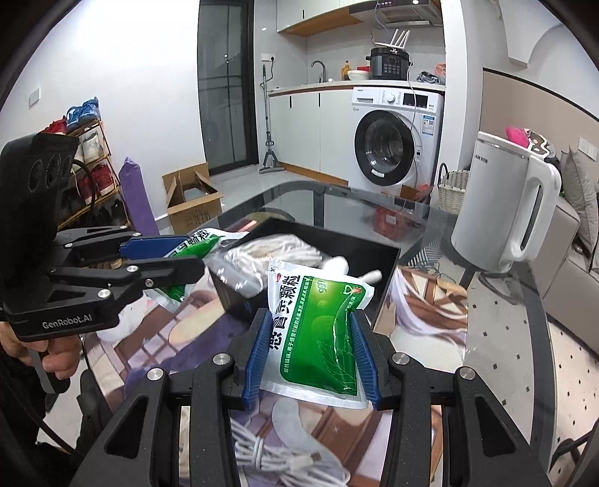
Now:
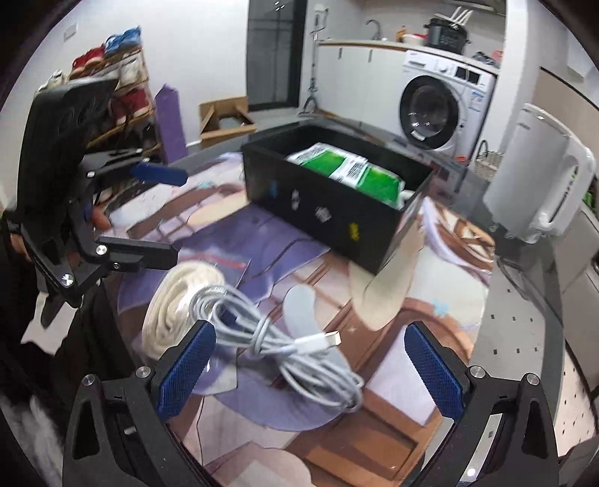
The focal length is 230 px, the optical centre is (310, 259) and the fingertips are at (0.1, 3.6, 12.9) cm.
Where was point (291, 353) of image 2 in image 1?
[286, 470]
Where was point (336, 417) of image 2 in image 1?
out of view
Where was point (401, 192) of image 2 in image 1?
[368, 294]
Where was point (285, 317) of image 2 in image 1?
[276, 428]
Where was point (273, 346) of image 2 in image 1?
[270, 464]
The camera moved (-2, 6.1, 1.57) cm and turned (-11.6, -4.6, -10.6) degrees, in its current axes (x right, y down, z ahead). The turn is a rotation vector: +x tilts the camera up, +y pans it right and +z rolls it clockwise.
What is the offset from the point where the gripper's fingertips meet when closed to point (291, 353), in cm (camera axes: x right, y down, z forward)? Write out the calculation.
Same point in image 1: (286, 470)
Lens distortion: too large to triangulate
Depth by eye ≈ 11.5 cm
Right of the camera ≈ -1.0 cm
Down from the camera ≈ 5.0 cm
Offset = (right, down, depth) − fingertips = (-1.0, 5.0, 11.5) − (0.1, 3.6, 12.9) = (-1.1, 1.4, -1.4) cm
Between the fingers? yes
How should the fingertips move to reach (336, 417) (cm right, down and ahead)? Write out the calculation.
Same point in image 1: out of view, so can't triangulate
Depth by eye ≈ 12.3 cm
Right of the camera ≈ 1.7 cm
Down from the camera ≈ 10.2 cm
Offset = (right, down, depth) − fingertips = (1.7, 10.2, 12.3) − (0.1, 3.6, 12.9) = (1.6, 6.6, -0.6) cm
Between the fingers? no
